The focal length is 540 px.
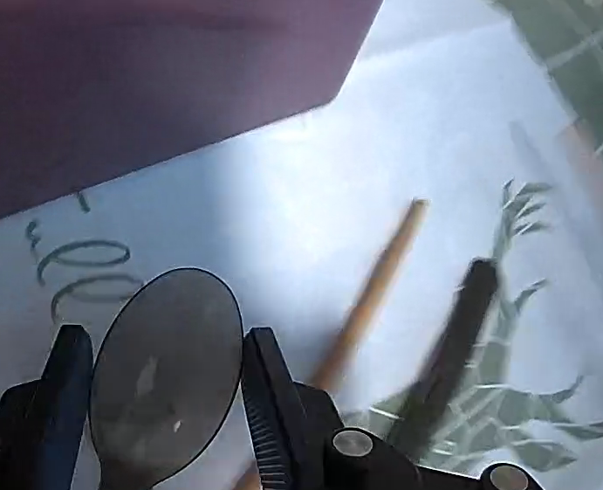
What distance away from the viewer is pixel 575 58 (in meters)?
0.244

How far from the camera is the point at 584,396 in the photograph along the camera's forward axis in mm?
175

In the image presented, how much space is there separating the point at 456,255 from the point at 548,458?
0.079 m

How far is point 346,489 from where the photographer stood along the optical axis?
3.13 inches

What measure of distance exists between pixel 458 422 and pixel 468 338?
0.027 meters

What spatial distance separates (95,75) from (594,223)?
203 millimetres

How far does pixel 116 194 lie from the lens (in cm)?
14.8

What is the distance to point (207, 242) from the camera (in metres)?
0.152

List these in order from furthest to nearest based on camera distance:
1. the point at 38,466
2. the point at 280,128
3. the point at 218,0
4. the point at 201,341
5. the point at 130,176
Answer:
the point at 280,128 → the point at 130,176 → the point at 201,341 → the point at 218,0 → the point at 38,466

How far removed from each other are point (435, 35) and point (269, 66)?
0.367ft

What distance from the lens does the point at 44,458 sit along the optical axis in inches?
2.88

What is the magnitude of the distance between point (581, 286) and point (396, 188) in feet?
0.294

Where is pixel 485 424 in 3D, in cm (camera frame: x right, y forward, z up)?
(6.1, 15.9, -5.7)

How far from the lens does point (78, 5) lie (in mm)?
85

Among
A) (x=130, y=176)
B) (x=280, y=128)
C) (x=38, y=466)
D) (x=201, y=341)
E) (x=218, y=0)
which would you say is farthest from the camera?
(x=280, y=128)

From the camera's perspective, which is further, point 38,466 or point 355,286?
point 355,286

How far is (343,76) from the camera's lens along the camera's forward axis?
6.82 inches

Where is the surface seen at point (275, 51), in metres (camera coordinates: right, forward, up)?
(-0.006, 0.136, 0.051)

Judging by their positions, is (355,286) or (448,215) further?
(448,215)

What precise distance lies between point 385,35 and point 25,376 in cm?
18.2

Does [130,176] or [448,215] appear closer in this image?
[130,176]

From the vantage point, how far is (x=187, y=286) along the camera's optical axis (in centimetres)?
13.7

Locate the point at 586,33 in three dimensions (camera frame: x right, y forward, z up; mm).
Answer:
(164, 249, 107)
